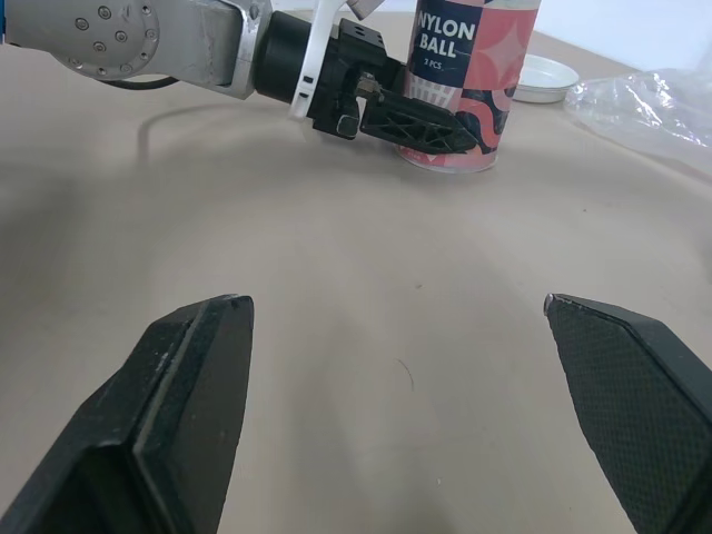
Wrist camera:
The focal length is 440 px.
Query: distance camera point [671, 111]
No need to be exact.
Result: 37 centimetres
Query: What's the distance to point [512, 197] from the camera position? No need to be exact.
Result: 26 centimetres
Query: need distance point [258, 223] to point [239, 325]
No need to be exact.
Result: 14 centimetres
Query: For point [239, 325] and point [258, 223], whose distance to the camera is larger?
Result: point [258, 223]
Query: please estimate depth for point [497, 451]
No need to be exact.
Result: 13 centimetres
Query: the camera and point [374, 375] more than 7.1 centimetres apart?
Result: yes
